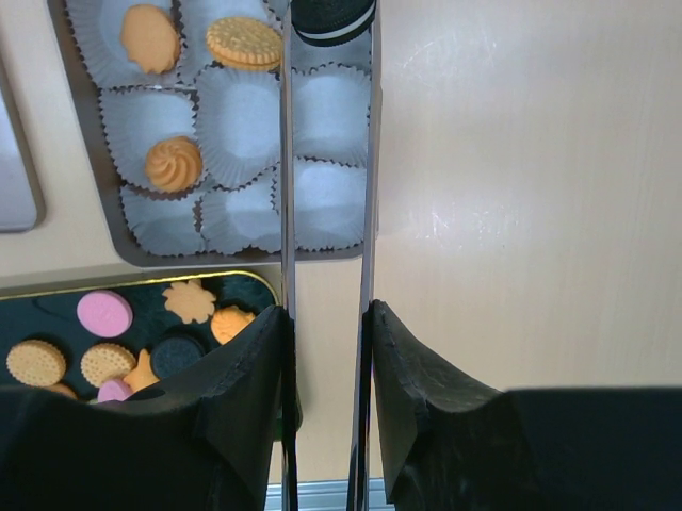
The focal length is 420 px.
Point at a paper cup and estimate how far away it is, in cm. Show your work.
Pixel: (238, 116)
Edges: (238, 71), (238, 186)
Apparent size = 186 - 71 = 115 px
Physical size ≈ 7.7 cm
Distance from the camera = focal length * physical size / apparent size = 420 * 7.7 / 115 = 28.1 cm
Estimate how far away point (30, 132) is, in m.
0.31
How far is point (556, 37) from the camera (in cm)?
28.9
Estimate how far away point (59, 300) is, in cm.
36.3
